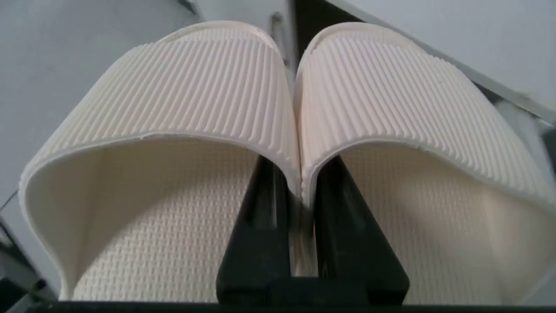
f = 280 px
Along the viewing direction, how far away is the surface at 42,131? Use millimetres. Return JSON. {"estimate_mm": 1275}
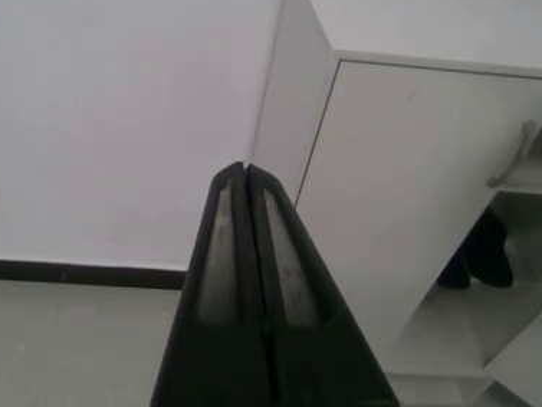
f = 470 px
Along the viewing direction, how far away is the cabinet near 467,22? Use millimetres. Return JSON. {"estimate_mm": 514}
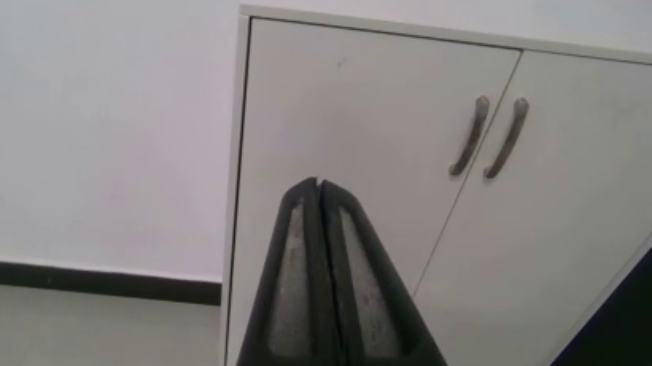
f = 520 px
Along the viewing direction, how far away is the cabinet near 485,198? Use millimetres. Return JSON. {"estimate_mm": 562}
